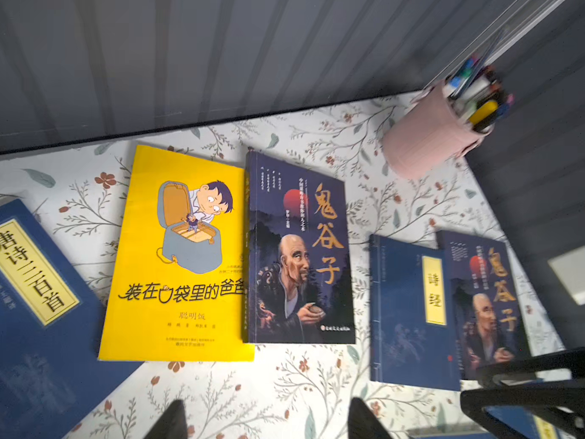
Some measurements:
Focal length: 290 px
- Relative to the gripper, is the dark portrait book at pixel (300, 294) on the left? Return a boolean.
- false
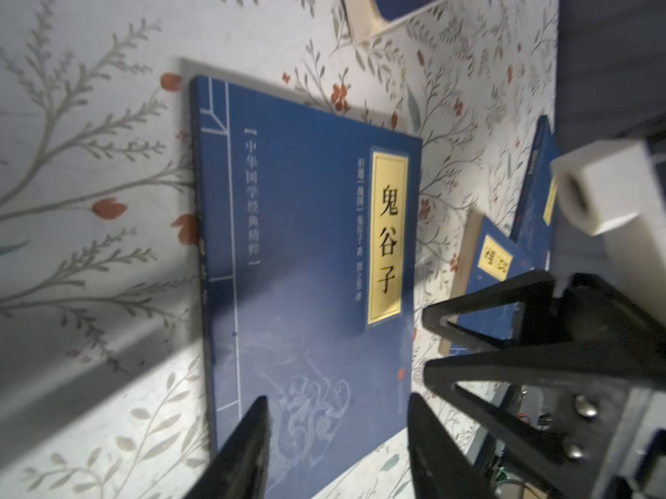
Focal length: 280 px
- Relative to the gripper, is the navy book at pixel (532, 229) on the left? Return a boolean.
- false
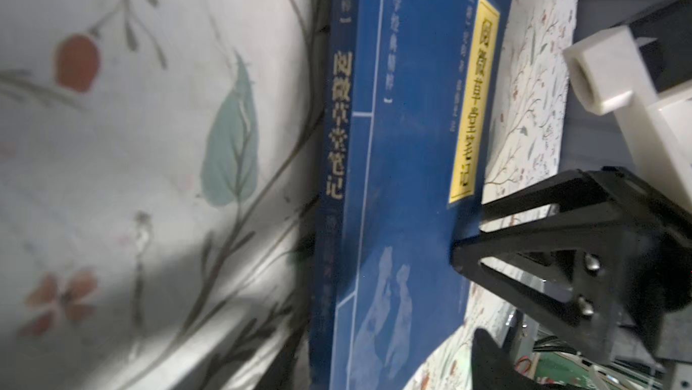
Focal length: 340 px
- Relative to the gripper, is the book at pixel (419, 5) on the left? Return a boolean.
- false
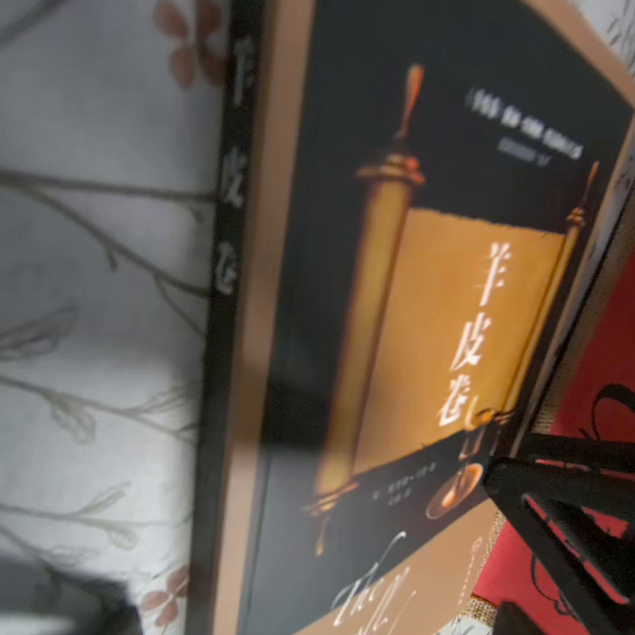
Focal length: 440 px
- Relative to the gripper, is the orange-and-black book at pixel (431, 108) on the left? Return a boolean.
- false
